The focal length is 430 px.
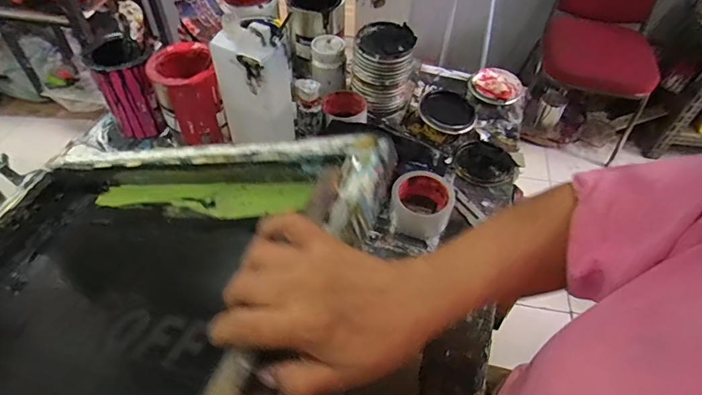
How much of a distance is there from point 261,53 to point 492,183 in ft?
1.40

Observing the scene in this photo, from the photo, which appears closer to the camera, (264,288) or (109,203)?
(264,288)

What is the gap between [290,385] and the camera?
0.26 meters

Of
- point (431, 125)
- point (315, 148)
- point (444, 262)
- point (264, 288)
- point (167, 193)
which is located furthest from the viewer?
point (431, 125)

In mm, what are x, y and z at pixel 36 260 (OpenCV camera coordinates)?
(-451, 91, 616)

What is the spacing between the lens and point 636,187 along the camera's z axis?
0.34 meters

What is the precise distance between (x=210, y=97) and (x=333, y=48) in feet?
0.81

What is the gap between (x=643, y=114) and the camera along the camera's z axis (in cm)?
173.5

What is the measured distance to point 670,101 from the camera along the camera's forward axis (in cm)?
171.1

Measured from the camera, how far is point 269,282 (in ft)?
0.90

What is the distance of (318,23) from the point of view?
78.5 cm

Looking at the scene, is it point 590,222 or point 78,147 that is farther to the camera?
point 78,147

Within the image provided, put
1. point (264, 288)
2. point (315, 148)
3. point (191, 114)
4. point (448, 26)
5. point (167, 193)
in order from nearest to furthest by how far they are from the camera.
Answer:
point (264, 288) → point (315, 148) → point (167, 193) → point (191, 114) → point (448, 26)

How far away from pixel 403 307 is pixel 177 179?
0.39 m

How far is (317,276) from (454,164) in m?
0.52

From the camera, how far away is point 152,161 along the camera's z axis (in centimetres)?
55.8

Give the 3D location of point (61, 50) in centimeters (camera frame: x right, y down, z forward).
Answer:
(-128.6, -65.1, 190.7)

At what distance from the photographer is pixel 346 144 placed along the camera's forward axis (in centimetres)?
44.2

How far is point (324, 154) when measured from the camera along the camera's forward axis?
0.44 meters

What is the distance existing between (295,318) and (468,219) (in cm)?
46.7

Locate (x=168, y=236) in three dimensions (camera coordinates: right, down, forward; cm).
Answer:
(-21.3, 4.5, 50.0)

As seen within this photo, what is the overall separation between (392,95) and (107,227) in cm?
49.7

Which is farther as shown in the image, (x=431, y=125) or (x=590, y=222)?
(x=431, y=125)
